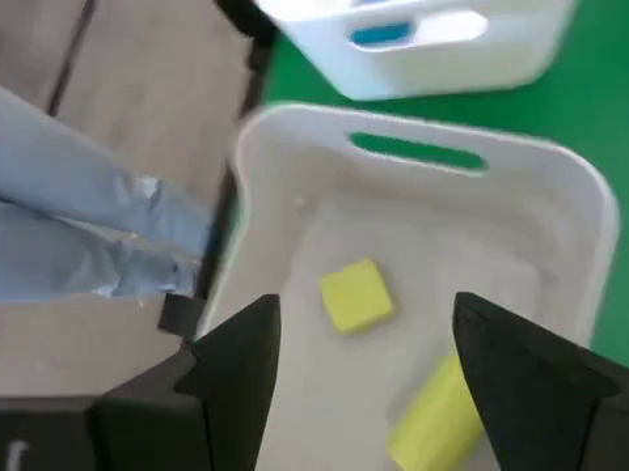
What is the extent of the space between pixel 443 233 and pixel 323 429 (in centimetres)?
11.8

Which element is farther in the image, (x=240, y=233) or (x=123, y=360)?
(x=123, y=360)

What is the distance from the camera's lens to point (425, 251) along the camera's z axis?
21.6 cm

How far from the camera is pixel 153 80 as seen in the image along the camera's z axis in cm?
145.7

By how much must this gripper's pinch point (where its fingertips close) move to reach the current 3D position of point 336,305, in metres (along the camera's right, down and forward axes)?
(-0.002, 0.016, 0.104)

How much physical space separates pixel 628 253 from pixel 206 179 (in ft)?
3.755

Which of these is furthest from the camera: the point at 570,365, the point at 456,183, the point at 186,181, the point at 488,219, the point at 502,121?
the point at 186,181

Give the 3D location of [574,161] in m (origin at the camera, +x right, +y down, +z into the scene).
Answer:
(0.078, -0.022, 0.125)

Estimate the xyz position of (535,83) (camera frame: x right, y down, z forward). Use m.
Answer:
(0.116, -0.081, 0.219)

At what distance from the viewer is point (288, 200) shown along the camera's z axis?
0.720ft

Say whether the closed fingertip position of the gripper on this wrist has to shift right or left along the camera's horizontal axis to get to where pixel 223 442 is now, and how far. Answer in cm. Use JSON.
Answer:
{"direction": "left", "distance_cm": 2.7}

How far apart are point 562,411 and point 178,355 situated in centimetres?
6.2

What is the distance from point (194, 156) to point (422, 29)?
3.643ft

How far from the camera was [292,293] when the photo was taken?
0.237 m

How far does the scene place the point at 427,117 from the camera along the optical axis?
23.9 cm

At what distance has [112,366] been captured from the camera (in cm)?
116.0

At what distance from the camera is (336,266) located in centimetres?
23.2

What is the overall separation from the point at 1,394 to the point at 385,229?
1.559 meters

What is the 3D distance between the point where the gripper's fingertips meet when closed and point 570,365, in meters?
0.051

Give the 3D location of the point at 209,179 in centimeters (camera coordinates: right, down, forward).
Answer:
(-30.1, -15.9, 121.7)

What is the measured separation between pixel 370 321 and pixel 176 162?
1.208 m

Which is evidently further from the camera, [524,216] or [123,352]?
[123,352]

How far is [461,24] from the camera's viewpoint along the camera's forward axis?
0.238m

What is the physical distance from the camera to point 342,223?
0.236 metres

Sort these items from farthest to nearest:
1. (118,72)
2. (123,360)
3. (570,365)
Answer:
(118,72) > (123,360) > (570,365)

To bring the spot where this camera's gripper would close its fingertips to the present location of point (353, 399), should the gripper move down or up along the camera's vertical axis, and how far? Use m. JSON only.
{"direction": "down", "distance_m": 0.064}
